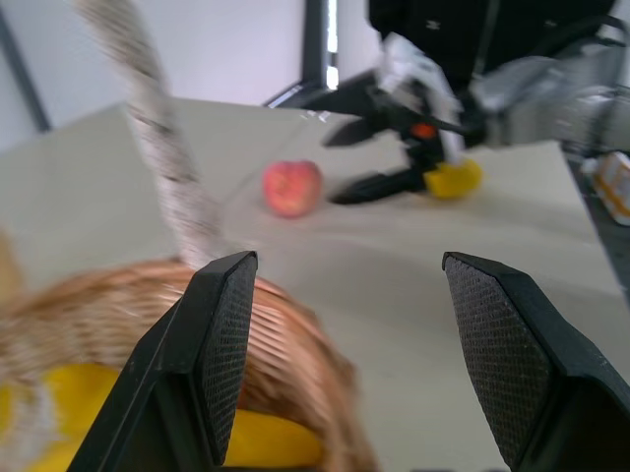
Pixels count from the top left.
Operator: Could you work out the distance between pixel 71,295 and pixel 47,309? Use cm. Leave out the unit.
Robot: 1.2
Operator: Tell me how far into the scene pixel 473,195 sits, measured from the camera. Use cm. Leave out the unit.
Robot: 44.7
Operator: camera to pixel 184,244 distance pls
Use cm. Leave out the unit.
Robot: 18.4
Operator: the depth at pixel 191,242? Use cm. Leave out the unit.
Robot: 18.1
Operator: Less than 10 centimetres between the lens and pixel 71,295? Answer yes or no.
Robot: no
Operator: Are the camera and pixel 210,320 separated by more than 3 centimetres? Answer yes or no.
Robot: yes
